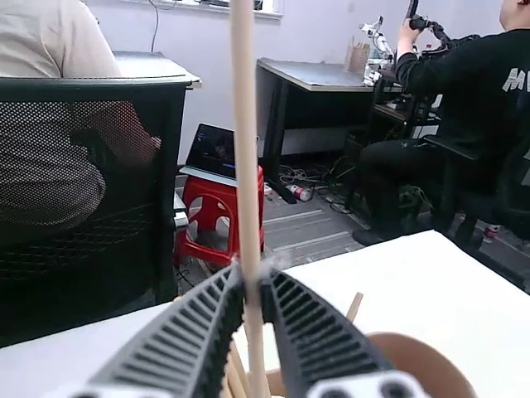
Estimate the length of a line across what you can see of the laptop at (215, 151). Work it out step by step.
Actual size ≈ 20.0 cm
Opposite edges: (208, 179), (221, 128)
Apparent size = sqrt((221 - 208)^2 + (179 - 128)^2) = 53 px
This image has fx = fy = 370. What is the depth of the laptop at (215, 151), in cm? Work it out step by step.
Distance from the camera = focal length * actual size / apparent size = 370 * 20.0 / 53 = 139.6 cm
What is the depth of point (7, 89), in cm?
48.1
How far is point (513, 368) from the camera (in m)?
0.433
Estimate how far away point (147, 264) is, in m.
0.751
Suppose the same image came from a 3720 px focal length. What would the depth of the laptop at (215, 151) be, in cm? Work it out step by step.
Distance from the camera = focal length * actual size / apparent size = 3720 * 20.0 / 53 = 1403.8 cm
